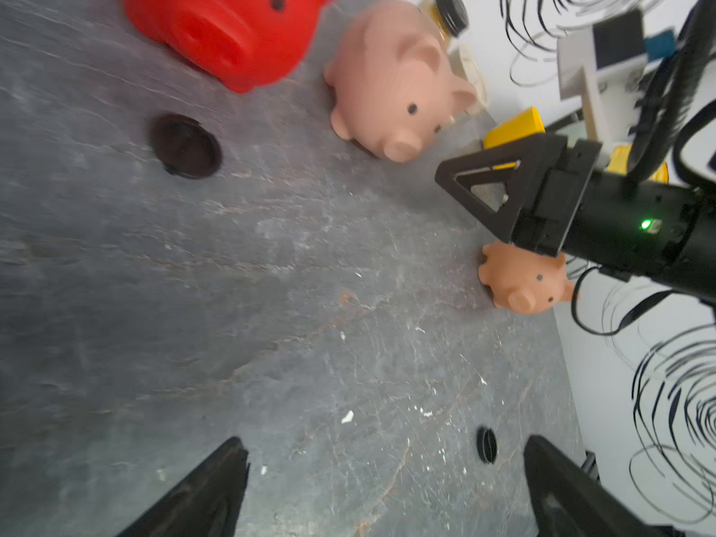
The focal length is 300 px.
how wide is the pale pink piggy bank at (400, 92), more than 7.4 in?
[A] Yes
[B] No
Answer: [B]
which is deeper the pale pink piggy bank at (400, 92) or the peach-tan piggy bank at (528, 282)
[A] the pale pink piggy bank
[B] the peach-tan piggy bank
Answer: [B]
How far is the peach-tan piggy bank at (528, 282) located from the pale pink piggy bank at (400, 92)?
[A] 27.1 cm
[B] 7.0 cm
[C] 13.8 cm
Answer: [A]
